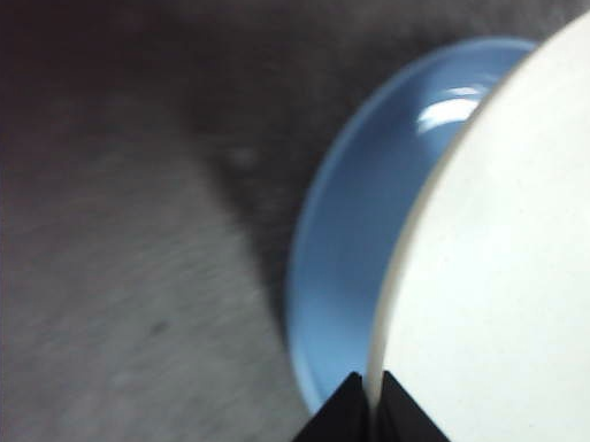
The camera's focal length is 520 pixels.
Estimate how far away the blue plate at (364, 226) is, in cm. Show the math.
Actual size ≈ 15.0 cm
Edge pixels: (292, 365), (460, 42)
Apparent size = √((460 − 292)² + (365 − 42)²) = 364 px
Depth = focal length × actual size ÷ apparent size = 520 × 15.0 ÷ 364 = 21.4 cm
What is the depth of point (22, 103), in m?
0.165
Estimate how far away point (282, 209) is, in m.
0.210
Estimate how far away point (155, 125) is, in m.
0.184
